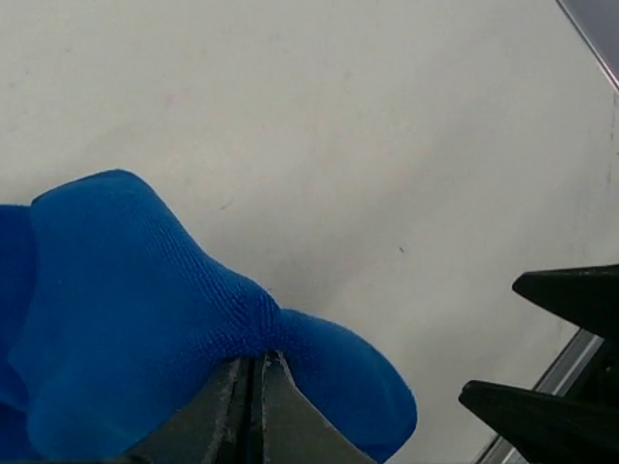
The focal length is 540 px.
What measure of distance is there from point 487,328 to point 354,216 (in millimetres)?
148

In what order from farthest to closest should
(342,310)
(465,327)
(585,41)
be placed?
1. (585,41)
2. (465,327)
3. (342,310)

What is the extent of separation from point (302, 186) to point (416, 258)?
109 millimetres

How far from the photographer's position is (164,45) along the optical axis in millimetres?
381

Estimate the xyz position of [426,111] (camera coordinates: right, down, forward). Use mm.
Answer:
(97, -100, 458)

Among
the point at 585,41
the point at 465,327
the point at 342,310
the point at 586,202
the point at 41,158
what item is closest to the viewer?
the point at 41,158

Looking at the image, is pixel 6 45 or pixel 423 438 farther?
pixel 423 438

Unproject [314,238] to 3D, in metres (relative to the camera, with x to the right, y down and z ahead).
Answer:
(0.004, 0.005, 0.398)

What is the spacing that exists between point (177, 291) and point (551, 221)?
1.400 feet

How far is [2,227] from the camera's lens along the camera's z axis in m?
0.31

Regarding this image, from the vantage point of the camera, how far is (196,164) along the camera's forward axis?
375 mm

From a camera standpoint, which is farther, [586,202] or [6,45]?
[586,202]

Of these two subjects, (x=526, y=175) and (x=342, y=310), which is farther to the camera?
(x=526, y=175)

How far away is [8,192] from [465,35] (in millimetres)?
396

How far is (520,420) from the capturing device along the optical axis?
20.2 cm

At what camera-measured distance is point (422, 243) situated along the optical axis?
0.43m

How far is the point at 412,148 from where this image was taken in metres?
0.45

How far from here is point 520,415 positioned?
7.87 inches

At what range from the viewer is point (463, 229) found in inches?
17.76

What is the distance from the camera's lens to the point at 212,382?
0.11 metres

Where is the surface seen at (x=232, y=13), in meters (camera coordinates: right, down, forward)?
(-0.058, -0.164, 0.407)

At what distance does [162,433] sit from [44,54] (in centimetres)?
34.0

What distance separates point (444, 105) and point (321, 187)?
0.14m
